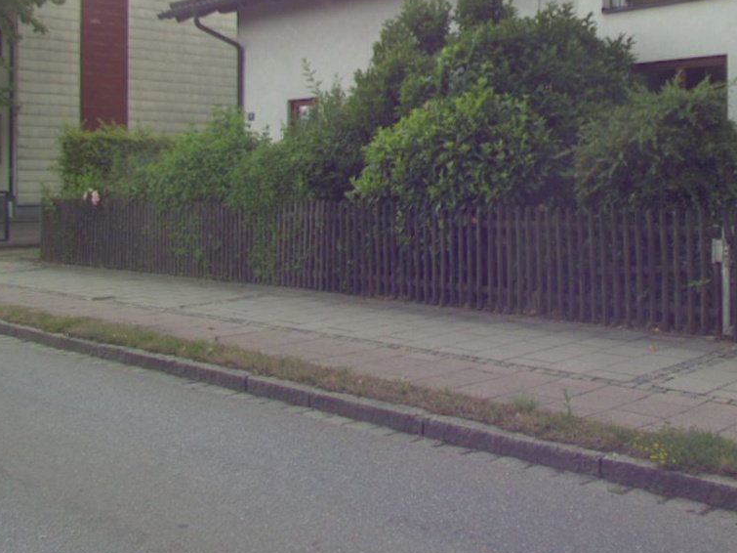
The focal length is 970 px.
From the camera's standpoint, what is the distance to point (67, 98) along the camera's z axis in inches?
1110

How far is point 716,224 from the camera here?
317 inches

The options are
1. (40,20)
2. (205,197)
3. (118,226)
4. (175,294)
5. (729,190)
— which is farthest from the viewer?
(40,20)

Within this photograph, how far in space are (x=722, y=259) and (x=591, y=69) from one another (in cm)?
393

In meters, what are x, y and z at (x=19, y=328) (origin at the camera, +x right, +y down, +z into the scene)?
(-3.24, 0.45, 9.49)

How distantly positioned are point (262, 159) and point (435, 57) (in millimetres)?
2578

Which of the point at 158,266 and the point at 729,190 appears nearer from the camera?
the point at 729,190

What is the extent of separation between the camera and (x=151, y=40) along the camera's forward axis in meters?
29.8

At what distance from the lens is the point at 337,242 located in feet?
36.2

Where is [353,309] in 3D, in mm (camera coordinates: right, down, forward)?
(-136, 313, 10014)

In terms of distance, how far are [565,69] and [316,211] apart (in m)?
3.30

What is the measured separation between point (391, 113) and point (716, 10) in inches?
168

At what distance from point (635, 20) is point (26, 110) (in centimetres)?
1993

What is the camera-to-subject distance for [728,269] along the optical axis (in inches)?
297

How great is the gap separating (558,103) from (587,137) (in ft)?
6.13

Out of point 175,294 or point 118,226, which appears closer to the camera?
point 175,294

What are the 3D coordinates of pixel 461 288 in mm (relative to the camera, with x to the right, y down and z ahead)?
(924, 113, 9626)

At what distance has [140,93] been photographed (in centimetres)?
2967

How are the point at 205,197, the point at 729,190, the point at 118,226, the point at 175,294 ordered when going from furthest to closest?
the point at 118,226 > the point at 205,197 > the point at 175,294 > the point at 729,190

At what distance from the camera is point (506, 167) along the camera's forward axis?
9399 millimetres

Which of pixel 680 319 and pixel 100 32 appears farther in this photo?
pixel 100 32

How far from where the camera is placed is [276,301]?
10.8 m

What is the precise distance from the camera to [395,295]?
11.1m
